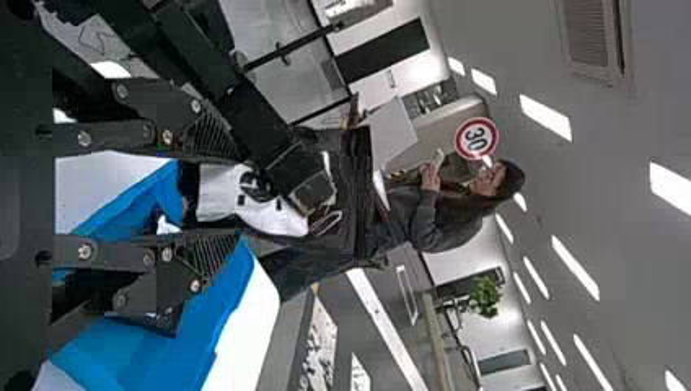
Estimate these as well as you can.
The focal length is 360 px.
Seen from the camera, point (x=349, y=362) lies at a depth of 3.0 meters.
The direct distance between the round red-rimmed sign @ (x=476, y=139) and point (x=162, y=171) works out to 3.6 meters.
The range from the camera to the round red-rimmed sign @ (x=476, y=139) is 3.7 meters.
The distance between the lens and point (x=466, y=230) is 1.6 meters.
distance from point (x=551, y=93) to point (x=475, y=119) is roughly 0.9 meters
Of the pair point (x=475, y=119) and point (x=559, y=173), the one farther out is point (x=559, y=173).
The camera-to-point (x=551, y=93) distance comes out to 3.7 meters.
